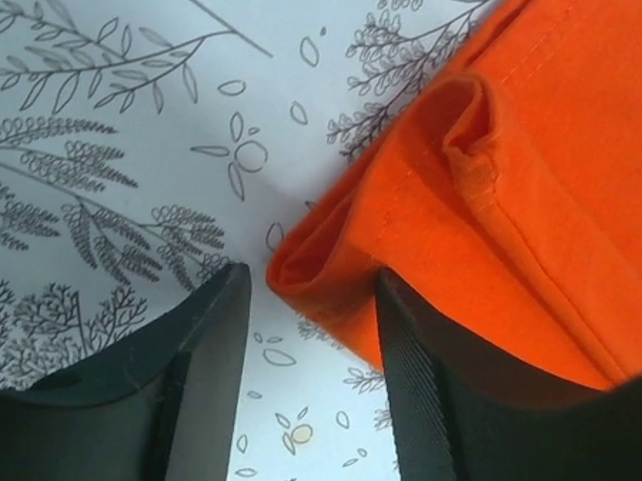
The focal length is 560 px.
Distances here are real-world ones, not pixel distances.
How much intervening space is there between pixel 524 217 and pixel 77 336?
121 mm

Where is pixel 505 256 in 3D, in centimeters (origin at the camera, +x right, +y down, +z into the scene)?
(5.5, 0.5, 16.9)

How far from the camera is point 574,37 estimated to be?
15.3 cm

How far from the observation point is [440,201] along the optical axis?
155mm

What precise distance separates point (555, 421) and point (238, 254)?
11.4cm

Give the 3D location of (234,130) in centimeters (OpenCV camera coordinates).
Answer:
(-2.1, -2.7, 13.6)

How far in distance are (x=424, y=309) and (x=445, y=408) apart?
0.04 meters

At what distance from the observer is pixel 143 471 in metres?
0.06

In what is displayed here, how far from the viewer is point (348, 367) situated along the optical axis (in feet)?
0.58

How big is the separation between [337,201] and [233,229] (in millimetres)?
28

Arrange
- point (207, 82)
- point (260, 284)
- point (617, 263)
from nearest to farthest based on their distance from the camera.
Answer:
point (207, 82) → point (260, 284) → point (617, 263)

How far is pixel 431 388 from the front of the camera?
80 mm

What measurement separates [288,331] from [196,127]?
2.58 inches

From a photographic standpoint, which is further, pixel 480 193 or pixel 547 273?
pixel 547 273

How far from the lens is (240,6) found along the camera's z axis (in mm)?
125

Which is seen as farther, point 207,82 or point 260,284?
point 260,284

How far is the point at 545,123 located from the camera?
161mm

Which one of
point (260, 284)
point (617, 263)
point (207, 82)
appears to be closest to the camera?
point (207, 82)

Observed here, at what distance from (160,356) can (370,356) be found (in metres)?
0.09

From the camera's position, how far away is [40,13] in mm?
112

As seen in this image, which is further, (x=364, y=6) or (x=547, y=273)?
(x=547, y=273)

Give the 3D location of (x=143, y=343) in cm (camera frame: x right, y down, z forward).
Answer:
(-2.9, 1.7, 9.2)

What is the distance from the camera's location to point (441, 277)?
167mm
